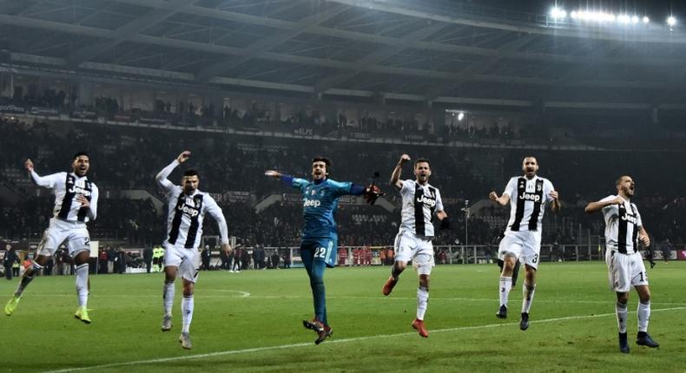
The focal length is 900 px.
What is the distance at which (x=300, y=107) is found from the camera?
71750 mm

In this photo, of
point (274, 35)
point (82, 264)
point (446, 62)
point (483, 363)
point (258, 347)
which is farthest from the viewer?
point (446, 62)

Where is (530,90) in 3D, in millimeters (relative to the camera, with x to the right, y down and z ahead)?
(16319, -8329, 78500)

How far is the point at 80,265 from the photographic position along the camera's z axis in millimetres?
16188

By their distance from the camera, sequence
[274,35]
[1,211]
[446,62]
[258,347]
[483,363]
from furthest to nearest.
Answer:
[446,62] > [274,35] > [1,211] > [258,347] > [483,363]

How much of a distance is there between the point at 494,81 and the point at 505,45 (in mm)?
7710

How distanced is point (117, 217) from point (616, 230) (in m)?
45.1

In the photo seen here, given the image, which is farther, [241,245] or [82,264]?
[241,245]

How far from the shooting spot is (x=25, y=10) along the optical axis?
52.6 m

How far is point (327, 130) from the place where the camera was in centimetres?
6994

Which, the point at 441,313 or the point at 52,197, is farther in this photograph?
the point at 52,197

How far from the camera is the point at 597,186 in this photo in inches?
2970

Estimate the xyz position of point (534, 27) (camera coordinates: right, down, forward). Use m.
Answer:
(13.41, -11.16, 63.31)

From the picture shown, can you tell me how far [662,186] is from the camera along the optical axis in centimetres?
7650

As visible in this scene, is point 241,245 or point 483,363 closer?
point 483,363

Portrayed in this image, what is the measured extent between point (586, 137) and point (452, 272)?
137ft

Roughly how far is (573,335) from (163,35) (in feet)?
158

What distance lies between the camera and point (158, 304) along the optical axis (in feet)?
73.0

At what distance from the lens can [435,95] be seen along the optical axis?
249ft

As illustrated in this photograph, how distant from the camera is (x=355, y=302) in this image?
21.9 meters

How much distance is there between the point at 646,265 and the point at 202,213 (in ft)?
143

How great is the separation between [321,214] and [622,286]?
14.0ft

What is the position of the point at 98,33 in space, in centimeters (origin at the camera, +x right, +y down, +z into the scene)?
(-1486, -932, 5497)
